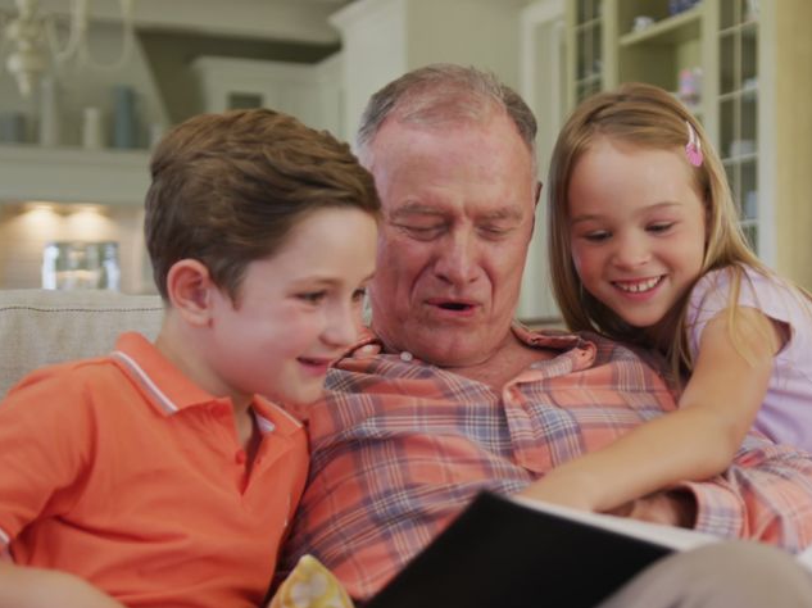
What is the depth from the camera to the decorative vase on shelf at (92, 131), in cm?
847.7
